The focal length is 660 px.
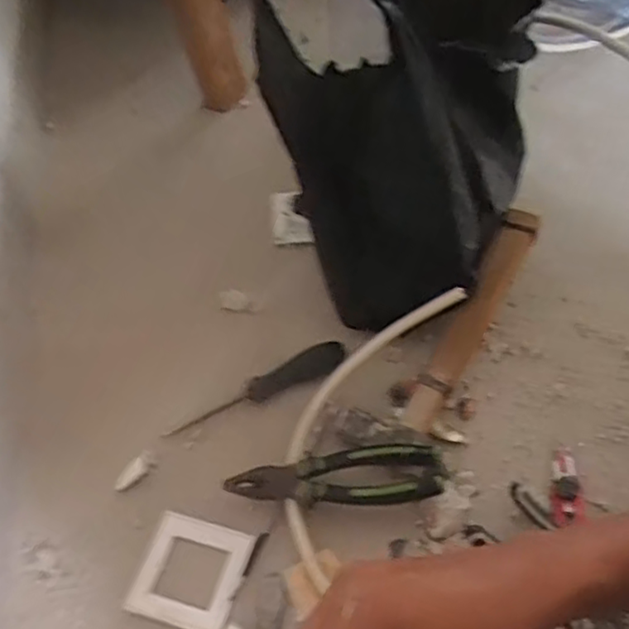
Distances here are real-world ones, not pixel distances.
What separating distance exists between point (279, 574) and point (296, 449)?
119 mm

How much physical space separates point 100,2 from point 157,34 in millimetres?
127

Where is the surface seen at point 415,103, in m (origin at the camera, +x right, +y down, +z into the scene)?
(0.083, -0.171, 0.530)

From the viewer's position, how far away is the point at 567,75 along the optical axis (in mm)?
1012

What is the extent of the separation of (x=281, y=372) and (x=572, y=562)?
0.406m

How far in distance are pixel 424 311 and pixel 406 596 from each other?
0.348m

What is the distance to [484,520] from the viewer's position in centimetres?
59.5

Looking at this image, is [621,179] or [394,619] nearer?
[394,619]

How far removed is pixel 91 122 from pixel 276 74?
24.12 inches

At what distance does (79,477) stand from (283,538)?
0.737 ft

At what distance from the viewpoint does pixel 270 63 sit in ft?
1.705

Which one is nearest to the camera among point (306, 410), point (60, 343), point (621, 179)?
point (306, 410)

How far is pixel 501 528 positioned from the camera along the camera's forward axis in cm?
59.2

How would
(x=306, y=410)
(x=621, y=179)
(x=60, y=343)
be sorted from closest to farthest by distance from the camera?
(x=306, y=410)
(x=60, y=343)
(x=621, y=179)

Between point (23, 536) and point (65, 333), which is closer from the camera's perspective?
point (23, 536)

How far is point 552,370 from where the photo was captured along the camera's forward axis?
679 mm

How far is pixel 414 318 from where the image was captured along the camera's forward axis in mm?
615

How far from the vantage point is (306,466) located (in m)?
0.585

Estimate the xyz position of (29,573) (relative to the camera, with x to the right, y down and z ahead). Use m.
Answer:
(-0.244, 0.223, 0.580)

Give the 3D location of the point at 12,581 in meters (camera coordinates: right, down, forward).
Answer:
(-0.255, 0.226, 0.573)

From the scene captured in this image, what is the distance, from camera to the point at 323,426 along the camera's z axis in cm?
63.8

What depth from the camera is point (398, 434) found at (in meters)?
0.609

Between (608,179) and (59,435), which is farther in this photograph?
(608,179)
